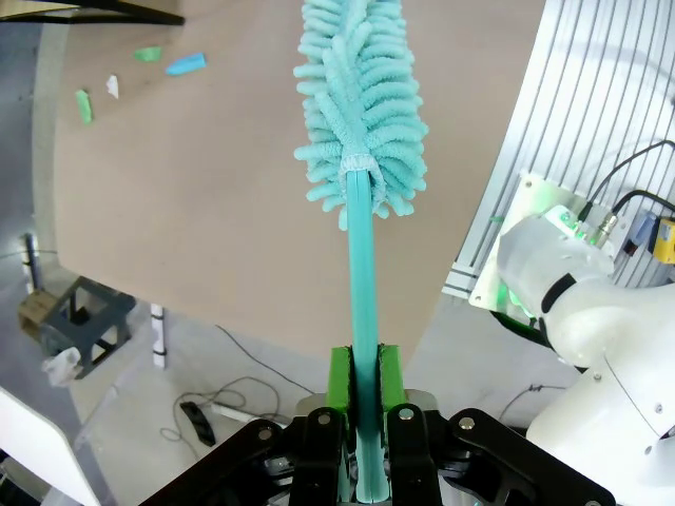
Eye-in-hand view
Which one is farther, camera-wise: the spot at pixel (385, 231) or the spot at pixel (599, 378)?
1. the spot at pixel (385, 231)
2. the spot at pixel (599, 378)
1
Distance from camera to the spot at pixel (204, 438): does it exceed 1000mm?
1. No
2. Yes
2
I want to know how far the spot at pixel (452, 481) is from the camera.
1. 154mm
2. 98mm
2
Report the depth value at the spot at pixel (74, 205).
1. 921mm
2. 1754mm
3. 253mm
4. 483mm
4
